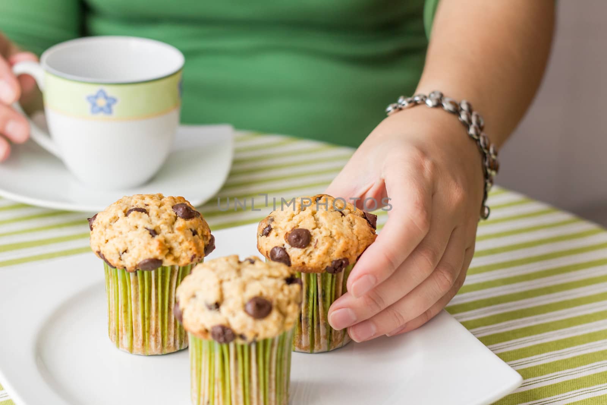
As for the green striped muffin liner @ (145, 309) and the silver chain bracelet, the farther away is the silver chain bracelet.
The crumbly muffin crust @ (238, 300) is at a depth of 39.0 centimetres.
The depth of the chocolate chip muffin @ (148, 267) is 42.9 centimetres.
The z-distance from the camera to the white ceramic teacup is 55.3 centimetres.
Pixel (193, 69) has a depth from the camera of 74.0 centimetres.
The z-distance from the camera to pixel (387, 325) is 43.9 centimetres.
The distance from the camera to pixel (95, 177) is 57.3 centimetres.
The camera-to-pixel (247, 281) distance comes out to 39.8 centimetres.
